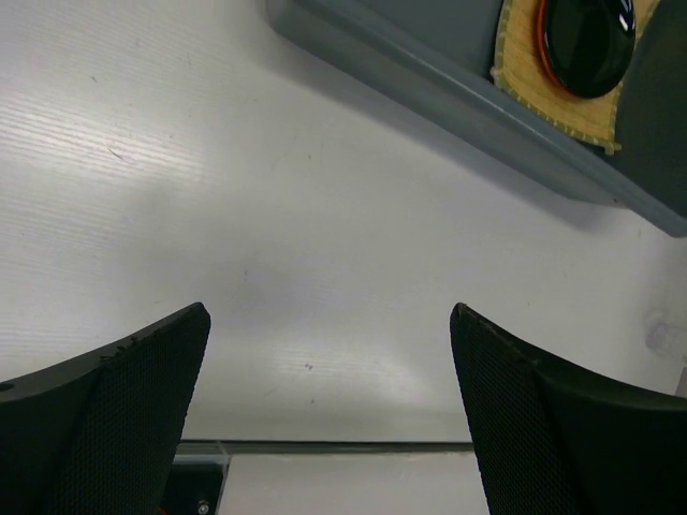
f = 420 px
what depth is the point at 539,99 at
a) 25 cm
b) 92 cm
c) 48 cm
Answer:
c
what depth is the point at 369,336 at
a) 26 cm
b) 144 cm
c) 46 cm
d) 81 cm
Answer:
c
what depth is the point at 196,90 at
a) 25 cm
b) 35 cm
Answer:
b
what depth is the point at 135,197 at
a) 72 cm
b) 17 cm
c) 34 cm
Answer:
c
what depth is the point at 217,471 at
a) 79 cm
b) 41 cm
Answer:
b
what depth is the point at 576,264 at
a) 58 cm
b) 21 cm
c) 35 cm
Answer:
a
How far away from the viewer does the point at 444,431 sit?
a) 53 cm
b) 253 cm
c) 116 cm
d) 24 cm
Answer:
a
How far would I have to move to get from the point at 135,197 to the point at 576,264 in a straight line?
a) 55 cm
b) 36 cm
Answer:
a
